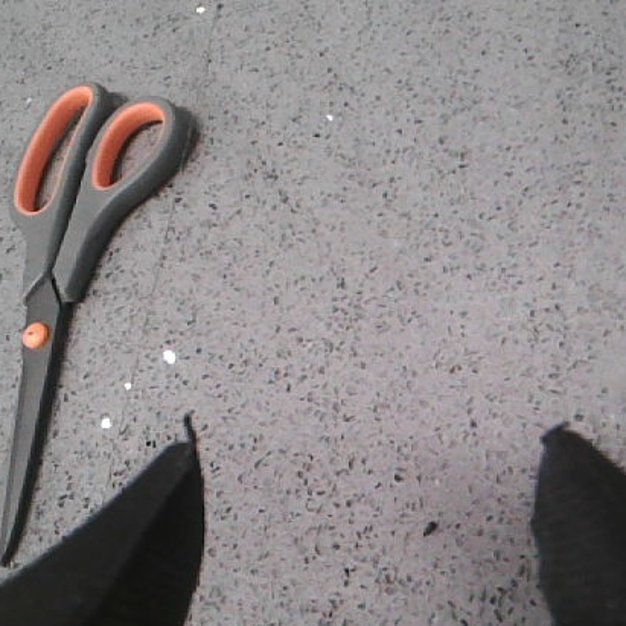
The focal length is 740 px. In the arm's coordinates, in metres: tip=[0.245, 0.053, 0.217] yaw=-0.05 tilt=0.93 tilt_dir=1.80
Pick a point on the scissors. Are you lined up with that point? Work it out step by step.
Scissors: at (66, 261)
Where the gripper would land if it went straight down: (517, 585)
Offset right in the picture ≈ -0.160 m
Offset up in the picture ≈ 0.130 m
Picture right, in the arm's axes = (cos(yaw), sin(yaw)) = (cos(-0.05), sin(-0.05)) = (0.999, -0.050)
Picture up, in the arm's axes = (-sin(yaw), cos(yaw)) = (0.050, 0.999)
Move = offset right × picture right + offset up × picture up = -0.160 × (0.999, -0.050) + 0.130 × (0.050, 0.999) = (-0.153, 0.138) m
New position = tip + move = (0.245, 0.053) + (-0.153, 0.138) = (0.092, 0.191) m
Length of the move = √((-0.153)² + 0.138²) = 0.206 m
Lined up (within 0.02 m)? 0.206 ≥ 0.02, so no
